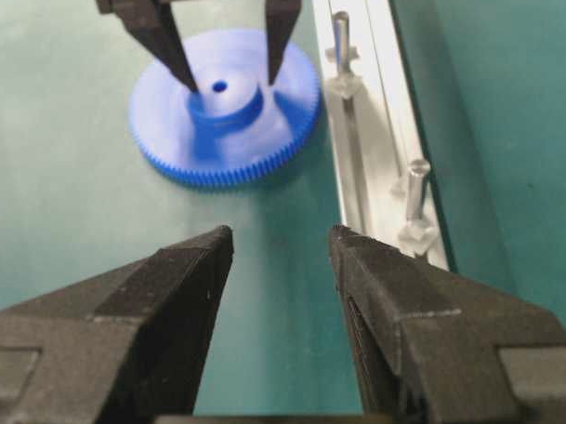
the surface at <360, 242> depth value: 5 inches
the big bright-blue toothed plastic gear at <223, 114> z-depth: 17 inches
